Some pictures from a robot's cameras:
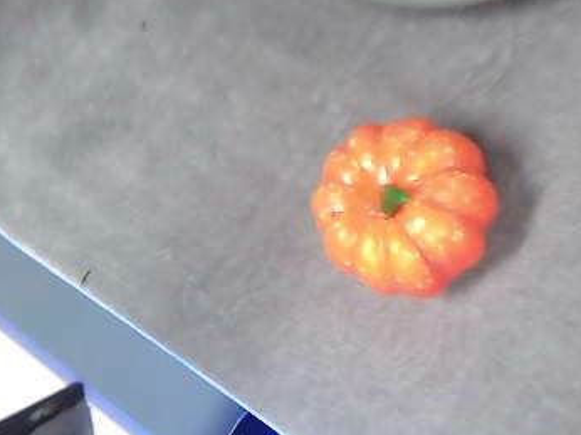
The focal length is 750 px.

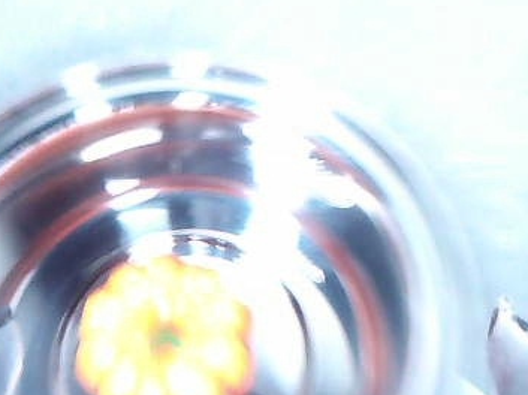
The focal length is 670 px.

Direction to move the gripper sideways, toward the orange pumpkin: left.
